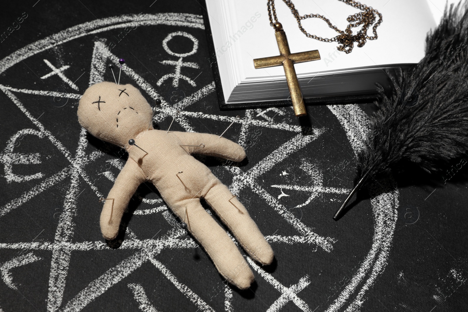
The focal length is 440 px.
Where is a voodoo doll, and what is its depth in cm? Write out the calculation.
Pixel: (173, 177)
Edges: (86, 89), (263, 264)
Span in the image = √((263 − 86)² + (264 − 89)²) = 249 px
True span ≈ 14.4 cm
Distance = focal length × true span / span in the image = 440 × 14.4 / 249 = 25.4 cm
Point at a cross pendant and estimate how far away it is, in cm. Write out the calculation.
Pixel: (288, 67)
Edges: (275, 23), (303, 115)
Span in the image = √((303 − 275)² + (115 − 23)²) = 96 px
True span ≈ 6.4 cm
Distance = focal length × true span / span in the image = 440 × 6.4 / 96 = 29.3 cm
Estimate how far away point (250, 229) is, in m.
0.25
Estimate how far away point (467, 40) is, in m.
0.29
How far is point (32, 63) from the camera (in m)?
0.31
